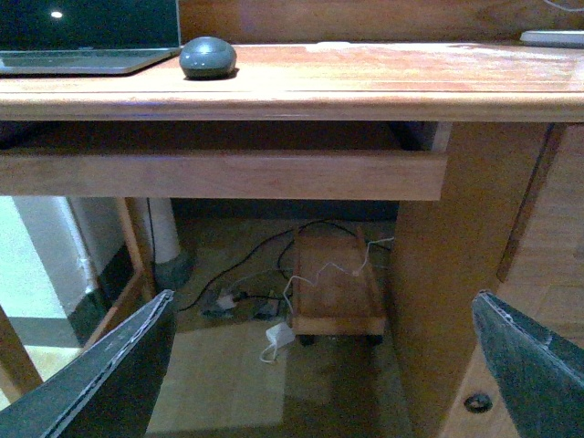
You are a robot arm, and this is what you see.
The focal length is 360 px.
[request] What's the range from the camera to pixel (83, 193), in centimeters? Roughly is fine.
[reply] 38 cm
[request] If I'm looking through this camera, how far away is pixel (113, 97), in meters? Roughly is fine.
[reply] 0.33 m
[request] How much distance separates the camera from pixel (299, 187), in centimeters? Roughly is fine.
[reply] 37 cm
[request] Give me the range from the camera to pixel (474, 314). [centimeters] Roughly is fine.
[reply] 10 cm
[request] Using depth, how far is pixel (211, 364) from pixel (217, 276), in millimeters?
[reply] 363 mm
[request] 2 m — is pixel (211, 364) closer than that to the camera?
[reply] yep
